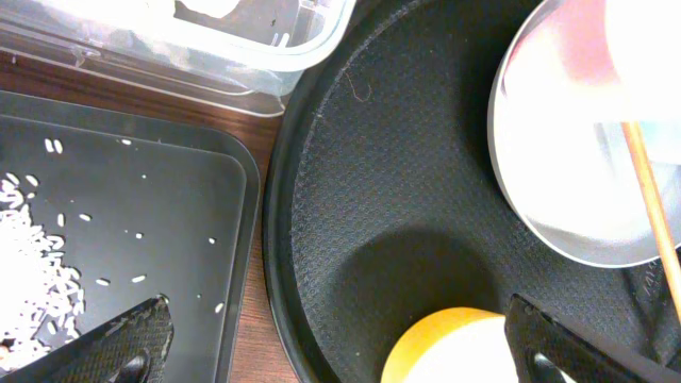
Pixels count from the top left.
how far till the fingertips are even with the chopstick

Approx. 12.0 cm

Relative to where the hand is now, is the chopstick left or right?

Right

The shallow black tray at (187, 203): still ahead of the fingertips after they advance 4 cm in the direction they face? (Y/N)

Y

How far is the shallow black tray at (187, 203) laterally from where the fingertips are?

Left by 8.5 cm

